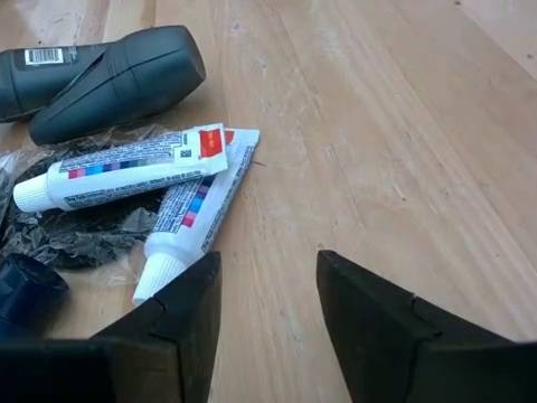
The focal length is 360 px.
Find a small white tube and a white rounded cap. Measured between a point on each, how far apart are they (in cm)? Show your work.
Small white tube: at (198, 200), depth ≈ 15.1 cm
White rounded cap: at (31, 197), depth ≈ 16.7 cm
Difference across the image ≈ 7.9 cm
Depth difference = 16.7 - 15.1 = 1.6 cm
Straight-line distance = √(difference across the image² + depth difference²) = √(7.9² + 1.6²) = 8.1 cm
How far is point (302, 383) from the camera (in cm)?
11.8
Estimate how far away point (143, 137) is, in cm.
20.0
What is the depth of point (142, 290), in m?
0.13
